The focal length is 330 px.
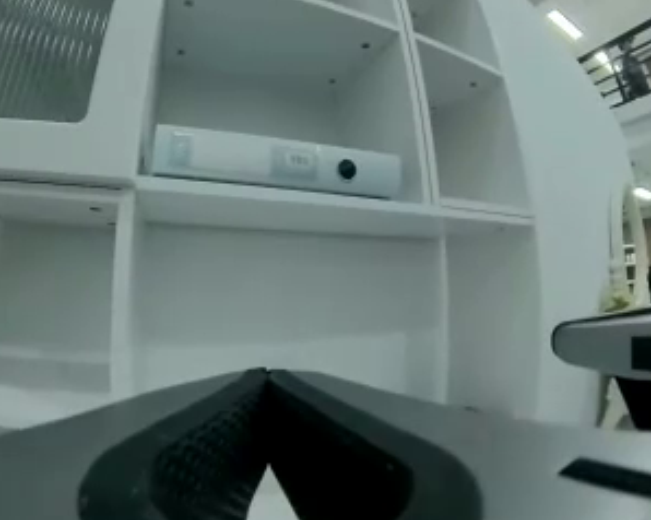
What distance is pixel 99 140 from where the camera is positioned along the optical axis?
0.876ft

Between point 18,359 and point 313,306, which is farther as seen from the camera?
point 313,306

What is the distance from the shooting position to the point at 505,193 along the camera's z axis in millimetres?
660

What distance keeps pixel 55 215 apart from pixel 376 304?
0.63 m

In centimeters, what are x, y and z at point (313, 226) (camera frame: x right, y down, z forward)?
(-2.0, -5.9, 58.1)

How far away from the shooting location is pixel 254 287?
0.60 metres

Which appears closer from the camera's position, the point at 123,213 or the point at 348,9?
the point at 123,213

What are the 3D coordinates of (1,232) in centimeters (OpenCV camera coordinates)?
(-51.7, -2.4, 37.9)

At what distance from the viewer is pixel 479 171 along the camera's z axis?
2.339ft

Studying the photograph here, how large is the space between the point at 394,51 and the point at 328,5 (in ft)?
0.47

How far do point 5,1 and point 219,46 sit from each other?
35.9cm

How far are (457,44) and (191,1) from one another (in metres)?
0.66

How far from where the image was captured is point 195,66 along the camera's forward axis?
1.774 ft

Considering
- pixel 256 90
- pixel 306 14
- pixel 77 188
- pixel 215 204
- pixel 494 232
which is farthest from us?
pixel 494 232

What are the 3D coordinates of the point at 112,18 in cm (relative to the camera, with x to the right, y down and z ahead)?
(-24.1, -27.8, 26.7)

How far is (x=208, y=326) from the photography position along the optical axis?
1.845 ft

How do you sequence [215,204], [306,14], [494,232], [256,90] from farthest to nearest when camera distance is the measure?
[494,232] > [256,90] > [306,14] > [215,204]

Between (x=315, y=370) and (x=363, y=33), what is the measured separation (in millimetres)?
634

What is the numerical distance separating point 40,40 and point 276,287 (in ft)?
1.77

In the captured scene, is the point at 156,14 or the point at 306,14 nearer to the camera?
the point at 156,14

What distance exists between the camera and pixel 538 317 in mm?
628

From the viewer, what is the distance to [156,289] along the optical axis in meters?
0.52

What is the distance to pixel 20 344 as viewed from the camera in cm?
39.6
